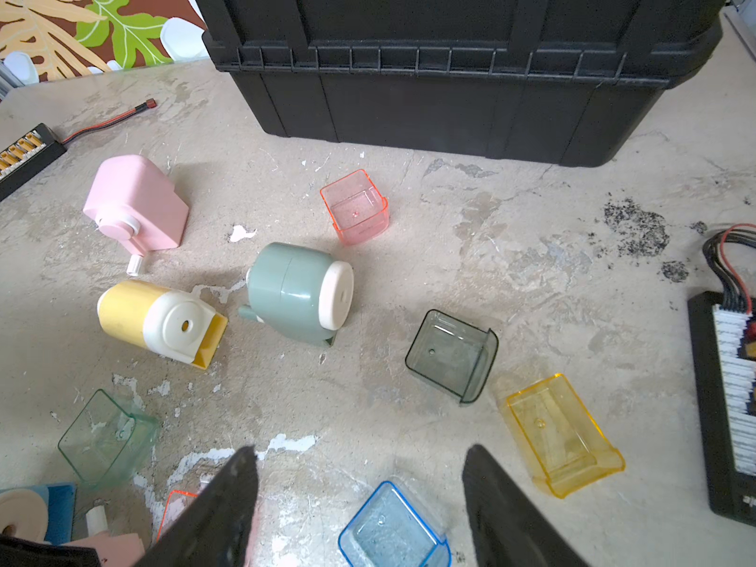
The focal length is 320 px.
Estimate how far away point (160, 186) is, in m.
0.336
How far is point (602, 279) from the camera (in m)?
0.269
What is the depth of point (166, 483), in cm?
26.4
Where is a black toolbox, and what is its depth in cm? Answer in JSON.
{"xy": [531, 79], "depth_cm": 24.0}
